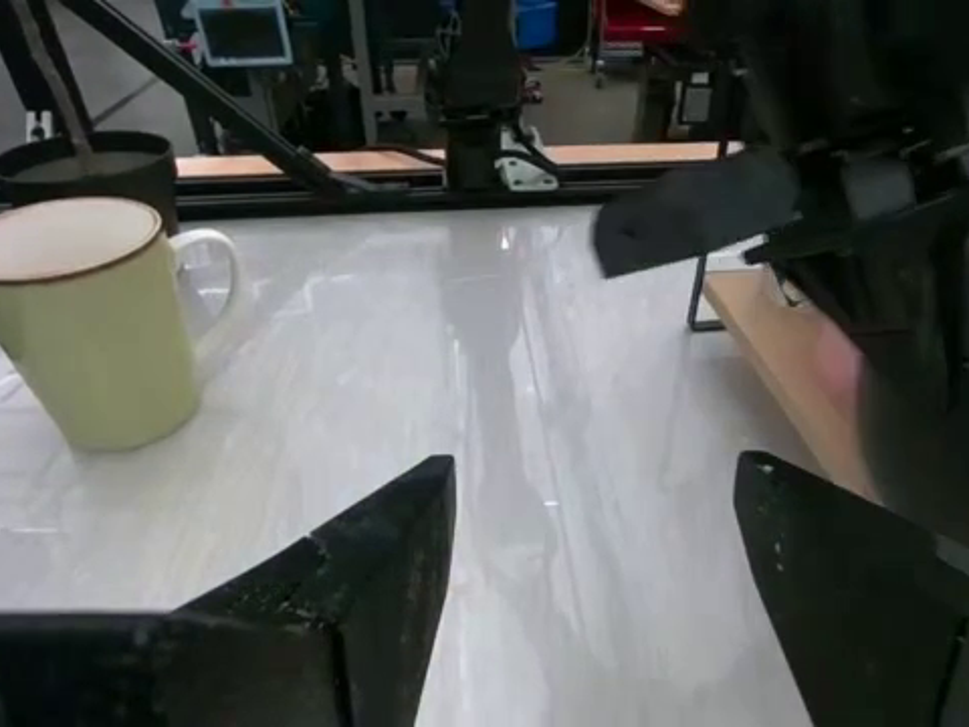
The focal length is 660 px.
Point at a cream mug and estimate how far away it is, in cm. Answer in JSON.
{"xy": [63, 263], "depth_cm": 30.8}
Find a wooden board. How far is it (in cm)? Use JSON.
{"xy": [802, 356], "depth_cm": 37.6}
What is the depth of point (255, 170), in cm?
68.8
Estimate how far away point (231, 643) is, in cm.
4.2
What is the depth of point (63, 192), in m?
0.449
